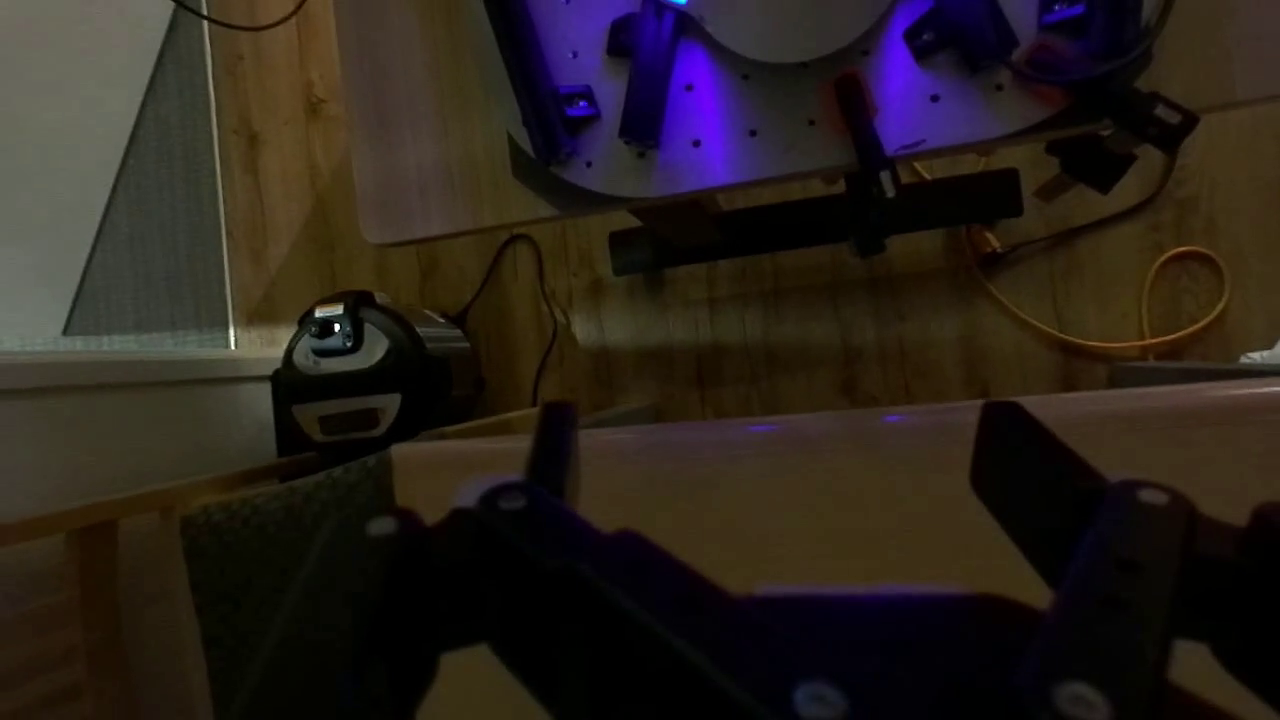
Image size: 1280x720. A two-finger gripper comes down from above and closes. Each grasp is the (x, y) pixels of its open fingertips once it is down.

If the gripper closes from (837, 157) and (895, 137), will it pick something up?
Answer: Yes

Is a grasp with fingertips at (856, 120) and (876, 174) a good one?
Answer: No

